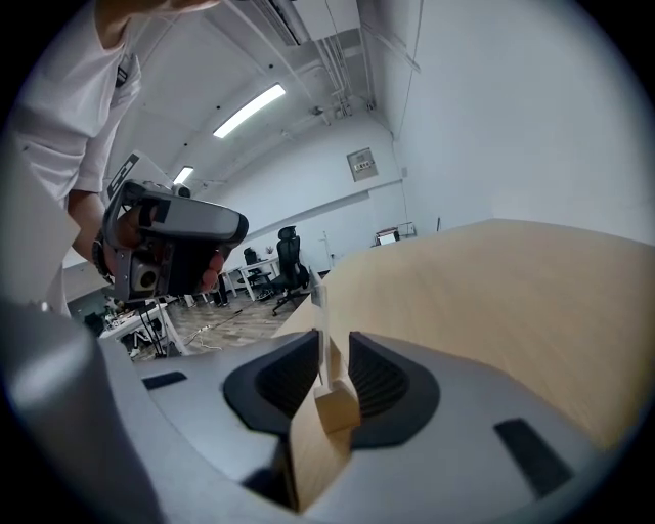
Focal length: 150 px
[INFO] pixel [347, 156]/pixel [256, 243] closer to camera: pixel [347, 156]
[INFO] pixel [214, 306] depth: 3.12 meters
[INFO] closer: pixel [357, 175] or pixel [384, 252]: pixel [384, 252]
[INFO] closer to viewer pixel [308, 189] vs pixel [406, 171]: pixel [406, 171]
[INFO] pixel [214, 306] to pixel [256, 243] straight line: 1.89 meters
